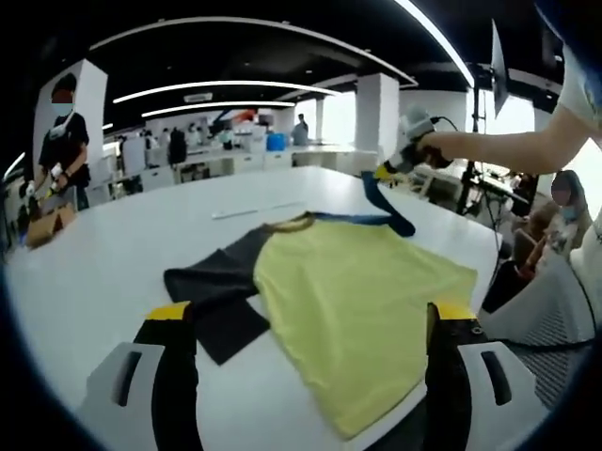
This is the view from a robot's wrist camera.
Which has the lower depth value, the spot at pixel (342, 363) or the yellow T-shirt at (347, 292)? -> the spot at pixel (342, 363)
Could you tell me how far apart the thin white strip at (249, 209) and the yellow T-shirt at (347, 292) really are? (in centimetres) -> about 40.9 centimeters
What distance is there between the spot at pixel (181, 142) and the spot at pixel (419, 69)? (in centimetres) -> about 447.9 centimeters
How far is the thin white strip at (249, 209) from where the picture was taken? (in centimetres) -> about 58.4 centimeters
